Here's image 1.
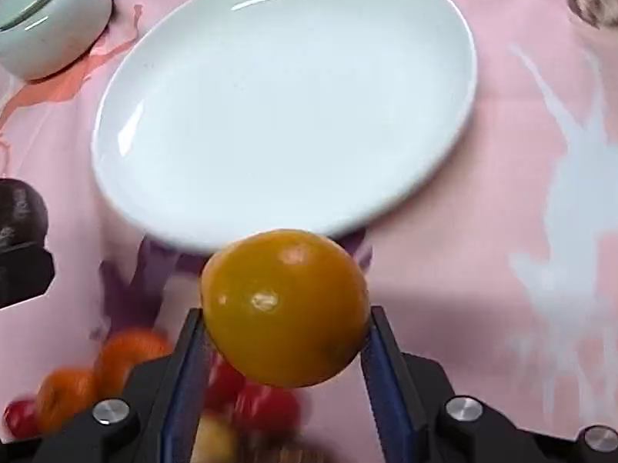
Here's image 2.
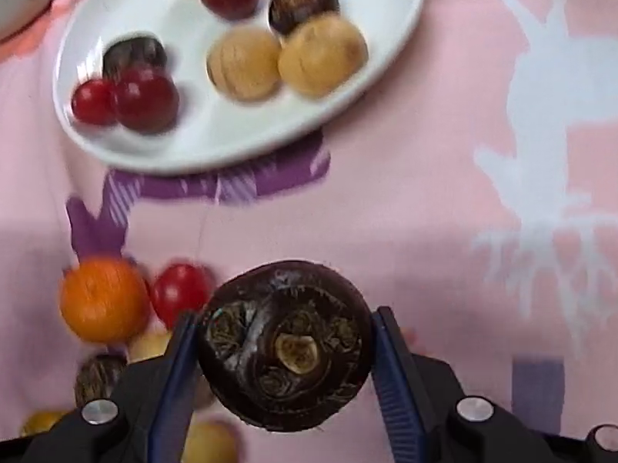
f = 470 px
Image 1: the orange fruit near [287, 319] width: 3.8 cm
